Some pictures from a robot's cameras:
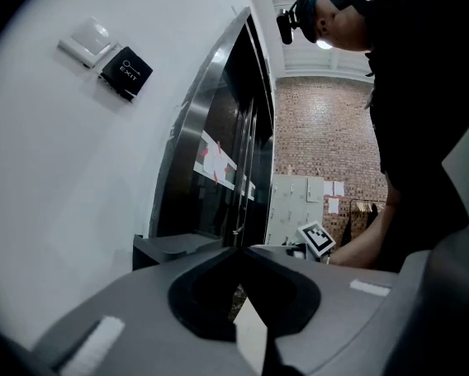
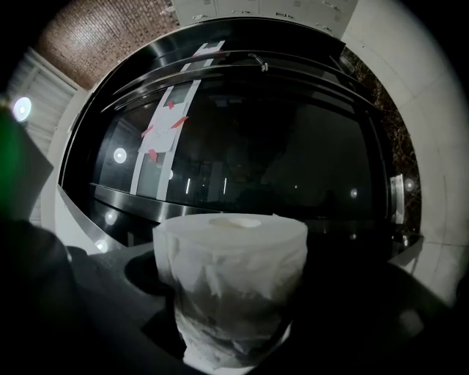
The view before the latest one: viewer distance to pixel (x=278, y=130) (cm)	267
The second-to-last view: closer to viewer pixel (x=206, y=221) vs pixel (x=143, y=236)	pixel (x=143, y=236)
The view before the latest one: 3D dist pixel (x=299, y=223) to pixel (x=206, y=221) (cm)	162
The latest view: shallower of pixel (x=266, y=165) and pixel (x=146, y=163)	pixel (x=266, y=165)
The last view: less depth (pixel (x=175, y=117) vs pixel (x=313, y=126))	pixel (x=313, y=126)
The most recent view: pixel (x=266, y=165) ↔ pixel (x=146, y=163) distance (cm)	54
